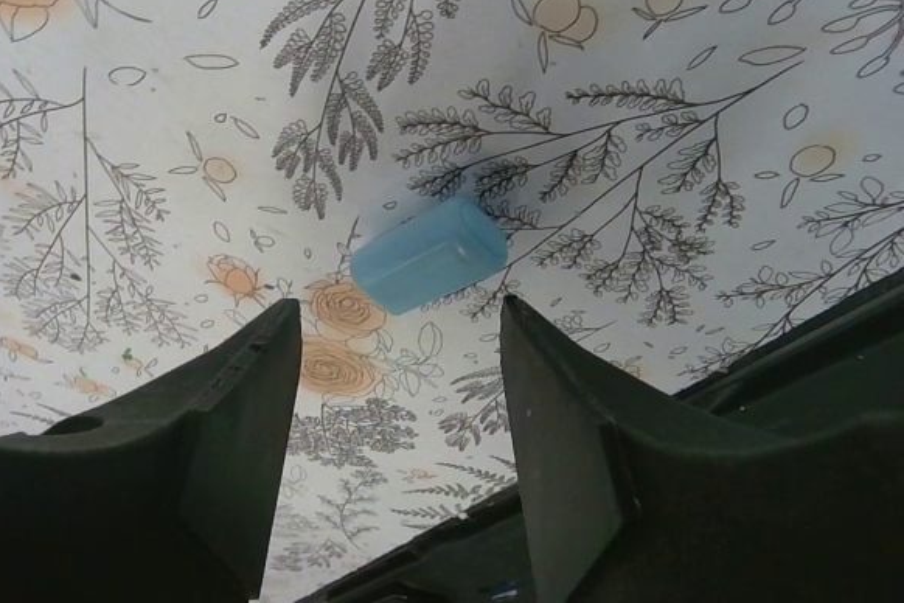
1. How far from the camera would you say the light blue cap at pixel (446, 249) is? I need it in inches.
~5.9 in.
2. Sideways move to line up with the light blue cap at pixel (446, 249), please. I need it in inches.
Right by 0.4 in.
